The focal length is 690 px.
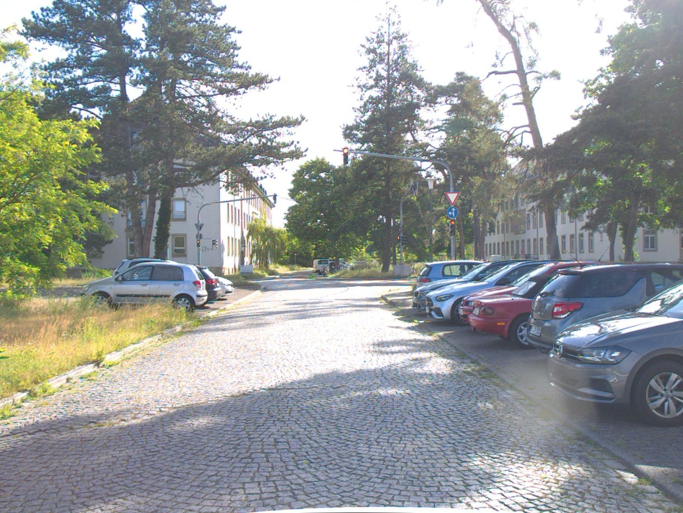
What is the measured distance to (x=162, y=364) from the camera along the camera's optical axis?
35.7 feet

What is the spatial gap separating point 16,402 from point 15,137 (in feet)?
46.1

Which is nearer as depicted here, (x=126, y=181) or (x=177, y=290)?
(x=177, y=290)

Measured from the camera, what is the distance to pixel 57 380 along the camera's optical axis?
9.36 m

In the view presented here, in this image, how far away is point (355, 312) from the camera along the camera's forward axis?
68.6ft

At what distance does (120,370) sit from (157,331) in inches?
181

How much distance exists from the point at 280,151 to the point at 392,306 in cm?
1837

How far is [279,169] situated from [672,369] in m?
37.8

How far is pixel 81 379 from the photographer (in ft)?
32.8

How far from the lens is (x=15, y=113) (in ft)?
64.9

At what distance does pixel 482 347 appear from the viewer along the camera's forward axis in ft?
40.9

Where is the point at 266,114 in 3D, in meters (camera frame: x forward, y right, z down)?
(43.54, -4.74, -8.54)

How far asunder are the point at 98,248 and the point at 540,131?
138ft

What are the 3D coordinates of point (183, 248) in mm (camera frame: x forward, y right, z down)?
(70046, -15993, -771)

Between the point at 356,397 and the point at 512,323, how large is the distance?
17.2 feet

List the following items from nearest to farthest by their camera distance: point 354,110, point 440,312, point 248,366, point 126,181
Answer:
point 248,366 < point 440,312 < point 126,181 < point 354,110

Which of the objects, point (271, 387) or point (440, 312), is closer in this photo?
point (271, 387)

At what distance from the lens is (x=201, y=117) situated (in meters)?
39.1

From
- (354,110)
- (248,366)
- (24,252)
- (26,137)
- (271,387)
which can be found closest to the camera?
(271,387)

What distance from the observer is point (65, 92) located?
3637 centimetres

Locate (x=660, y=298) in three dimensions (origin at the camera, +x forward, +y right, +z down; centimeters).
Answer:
(781, 364, 46)

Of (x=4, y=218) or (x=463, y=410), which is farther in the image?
(x=4, y=218)

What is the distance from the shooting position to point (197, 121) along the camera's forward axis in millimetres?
38978
